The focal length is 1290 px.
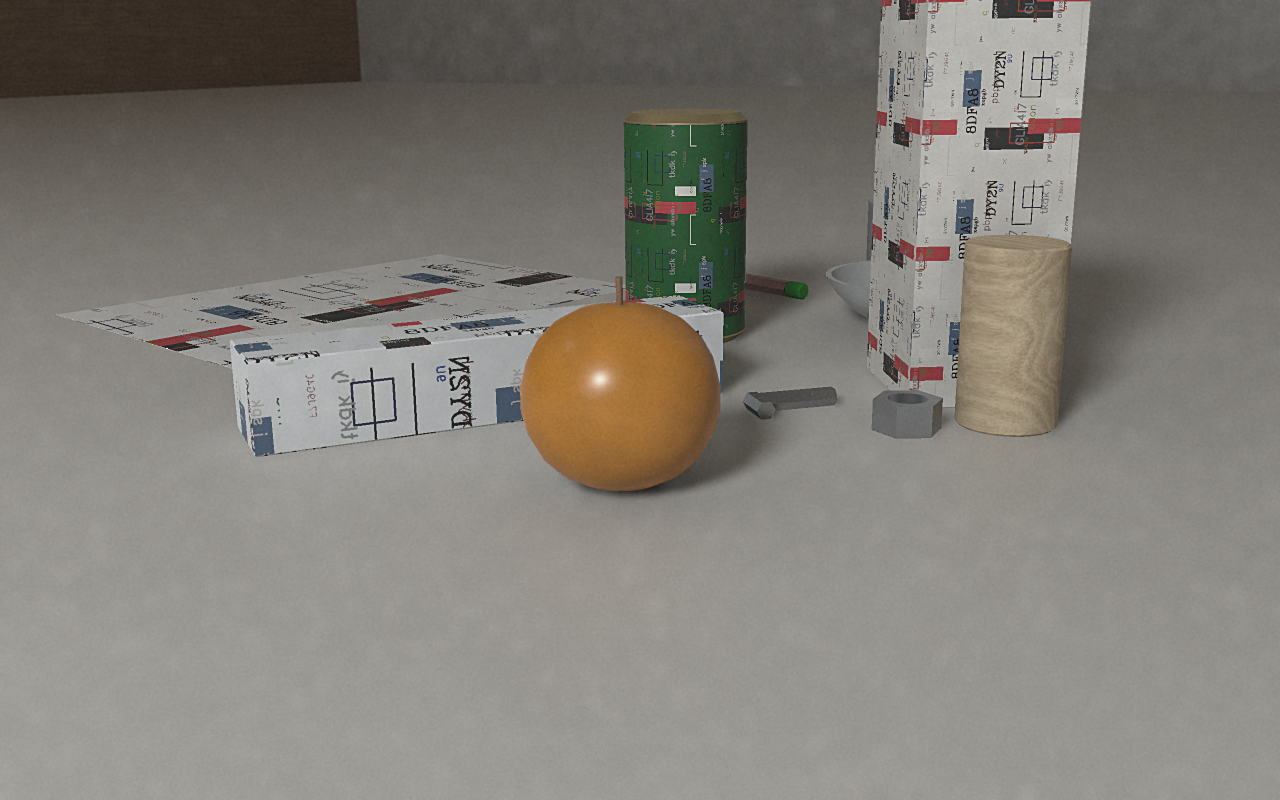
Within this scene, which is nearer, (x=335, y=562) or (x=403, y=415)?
(x=335, y=562)

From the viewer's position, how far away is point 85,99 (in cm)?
379.5

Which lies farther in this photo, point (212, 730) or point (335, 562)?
point (335, 562)

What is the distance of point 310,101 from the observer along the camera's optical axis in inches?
139.74

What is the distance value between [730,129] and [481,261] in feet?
1.12

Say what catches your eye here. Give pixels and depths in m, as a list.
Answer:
- nut (907, 414): 0.530 m
- box (402, 376): 0.533 m

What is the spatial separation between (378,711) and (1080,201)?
112.2 cm

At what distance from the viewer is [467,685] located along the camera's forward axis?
332 millimetres

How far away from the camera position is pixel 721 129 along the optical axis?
2.181 ft

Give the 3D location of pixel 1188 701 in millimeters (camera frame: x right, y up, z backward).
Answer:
(136, -75, -321)

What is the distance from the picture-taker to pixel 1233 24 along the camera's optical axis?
3620 millimetres

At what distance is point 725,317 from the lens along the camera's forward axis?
69.4 cm

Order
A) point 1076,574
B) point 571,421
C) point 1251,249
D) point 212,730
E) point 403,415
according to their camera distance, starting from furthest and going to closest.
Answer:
point 1251,249 > point 403,415 > point 571,421 > point 1076,574 > point 212,730

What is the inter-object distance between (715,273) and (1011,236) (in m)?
0.18

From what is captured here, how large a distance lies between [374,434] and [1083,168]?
1.29 meters

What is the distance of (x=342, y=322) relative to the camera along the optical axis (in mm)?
761

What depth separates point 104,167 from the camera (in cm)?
172.1

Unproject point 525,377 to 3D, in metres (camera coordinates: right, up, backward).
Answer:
(-0.041, 0.008, -0.462)
